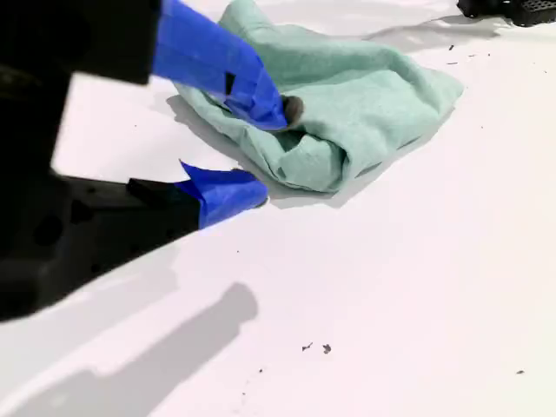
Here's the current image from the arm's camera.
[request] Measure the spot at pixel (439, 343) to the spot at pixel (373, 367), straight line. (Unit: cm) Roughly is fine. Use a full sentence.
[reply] The straight-line distance between the spot at pixel (439, 343) and the spot at pixel (373, 367) is 2 cm.
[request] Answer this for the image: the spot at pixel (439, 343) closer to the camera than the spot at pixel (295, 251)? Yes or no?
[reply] yes
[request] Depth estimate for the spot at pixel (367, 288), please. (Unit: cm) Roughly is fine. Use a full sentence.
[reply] Looking through the camera, the spot at pixel (367, 288) is about 12 cm away.
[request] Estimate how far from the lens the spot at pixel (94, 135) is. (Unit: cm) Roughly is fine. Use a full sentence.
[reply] From the viewpoint of this photo, the spot at pixel (94, 135) is 19 cm away.
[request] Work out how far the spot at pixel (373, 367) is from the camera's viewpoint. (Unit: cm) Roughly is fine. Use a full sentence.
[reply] The camera is separated from the spot at pixel (373, 367) by 10 cm.
